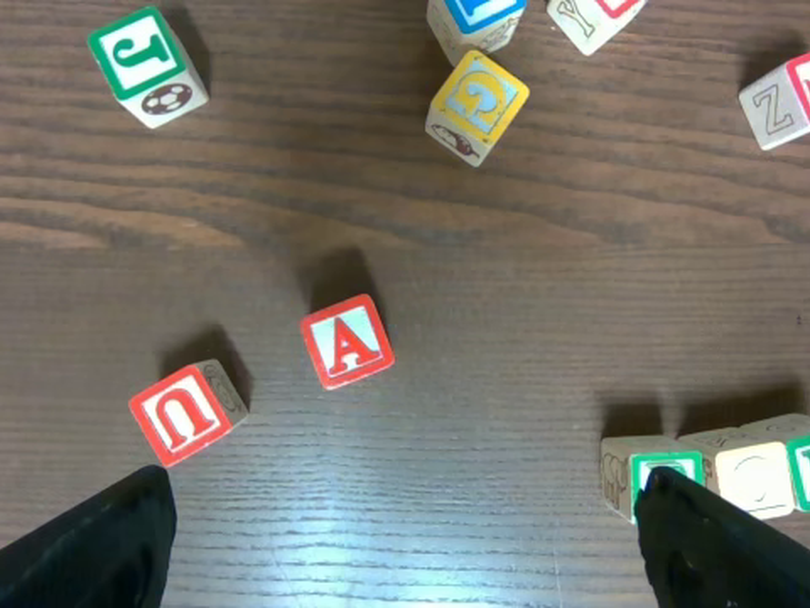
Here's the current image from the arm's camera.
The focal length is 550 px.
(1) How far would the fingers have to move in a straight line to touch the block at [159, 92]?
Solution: 19.9 cm.
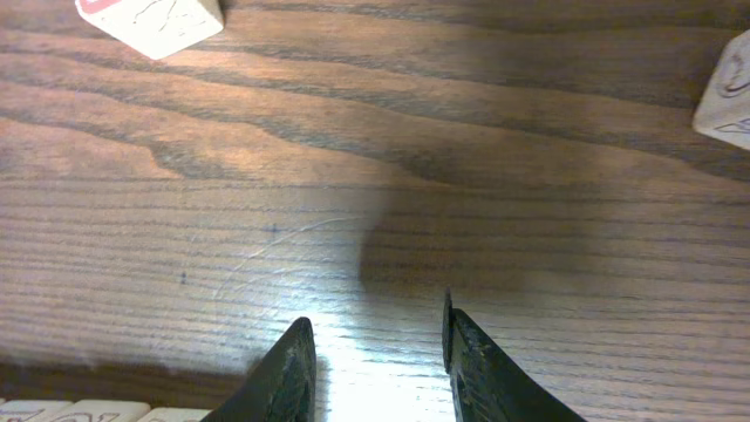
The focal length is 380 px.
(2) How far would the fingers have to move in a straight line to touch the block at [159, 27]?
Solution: 12.0 cm.
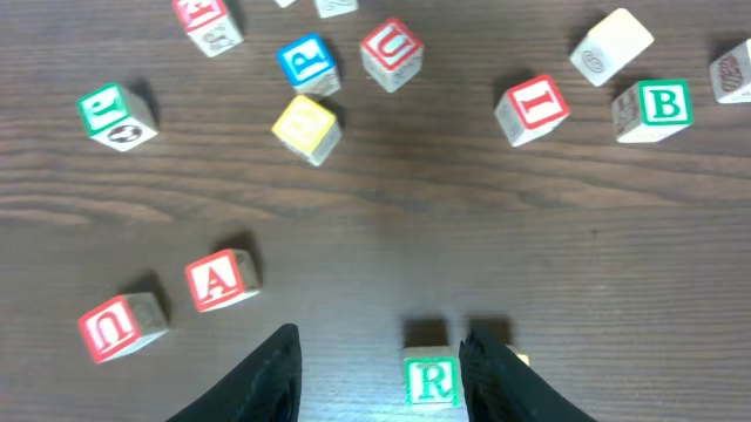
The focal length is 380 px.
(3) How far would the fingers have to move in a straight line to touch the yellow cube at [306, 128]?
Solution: 17.4 cm.
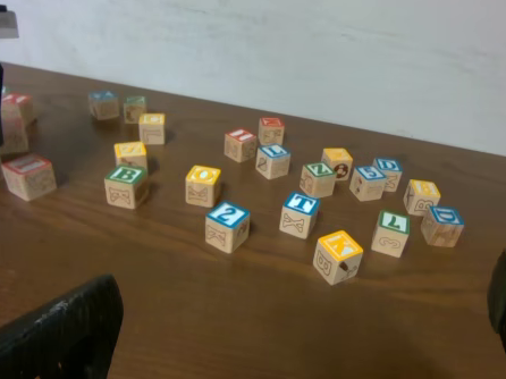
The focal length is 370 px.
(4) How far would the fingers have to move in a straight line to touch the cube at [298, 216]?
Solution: 25.6 cm.
